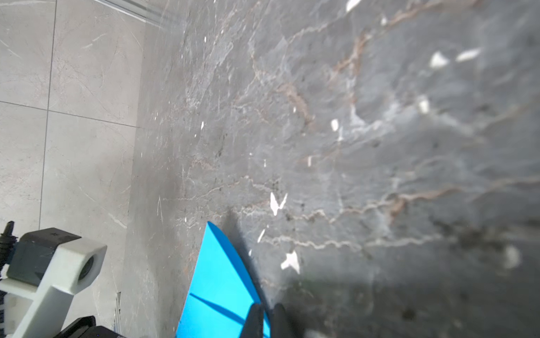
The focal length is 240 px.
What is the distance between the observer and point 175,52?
285 millimetres

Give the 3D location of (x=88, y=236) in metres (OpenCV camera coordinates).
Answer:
(-0.475, 0.166, 0.608)

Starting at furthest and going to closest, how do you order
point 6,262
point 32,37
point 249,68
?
point 32,37, point 6,262, point 249,68

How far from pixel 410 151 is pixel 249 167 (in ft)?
0.261

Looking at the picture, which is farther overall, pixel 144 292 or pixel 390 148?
pixel 144 292

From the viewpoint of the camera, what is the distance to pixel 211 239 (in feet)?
0.434

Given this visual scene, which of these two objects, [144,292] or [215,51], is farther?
[144,292]

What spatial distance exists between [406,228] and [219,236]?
9.6 centimetres

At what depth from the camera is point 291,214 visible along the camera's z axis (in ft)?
0.315

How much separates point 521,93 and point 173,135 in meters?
0.270

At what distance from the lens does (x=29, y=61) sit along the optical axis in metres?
0.526

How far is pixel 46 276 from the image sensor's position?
0.520 ft

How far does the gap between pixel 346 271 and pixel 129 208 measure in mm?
601

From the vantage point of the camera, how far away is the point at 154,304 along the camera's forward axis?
27.2 centimetres

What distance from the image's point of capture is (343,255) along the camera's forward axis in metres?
0.075

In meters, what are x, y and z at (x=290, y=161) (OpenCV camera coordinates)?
(0.008, -0.003, 0.100)

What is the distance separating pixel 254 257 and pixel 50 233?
170 millimetres

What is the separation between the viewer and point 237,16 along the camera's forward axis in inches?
6.06

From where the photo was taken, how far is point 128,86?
2.083 ft

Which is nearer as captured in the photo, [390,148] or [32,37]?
[390,148]

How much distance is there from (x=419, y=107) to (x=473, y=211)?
2.6cm

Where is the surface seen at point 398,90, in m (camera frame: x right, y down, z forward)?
(0.035, -0.020, 0.066)

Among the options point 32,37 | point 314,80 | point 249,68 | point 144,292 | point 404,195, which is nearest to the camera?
point 404,195
